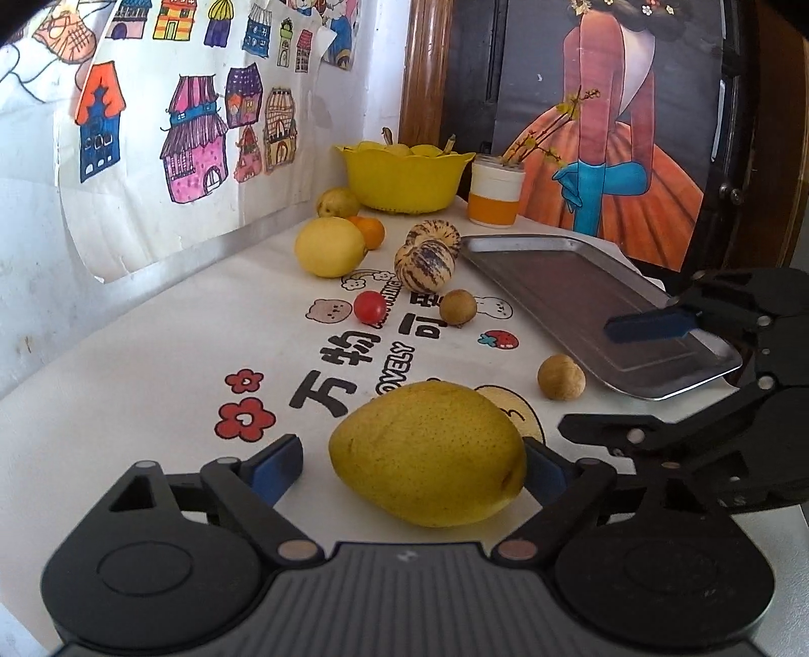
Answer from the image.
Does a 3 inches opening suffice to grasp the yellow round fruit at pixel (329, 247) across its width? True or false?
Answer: true
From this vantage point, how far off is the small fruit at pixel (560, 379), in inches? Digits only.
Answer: 7.8
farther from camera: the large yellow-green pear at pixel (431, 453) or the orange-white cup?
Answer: orange-white cup
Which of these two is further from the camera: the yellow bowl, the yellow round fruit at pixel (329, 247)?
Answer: yellow bowl
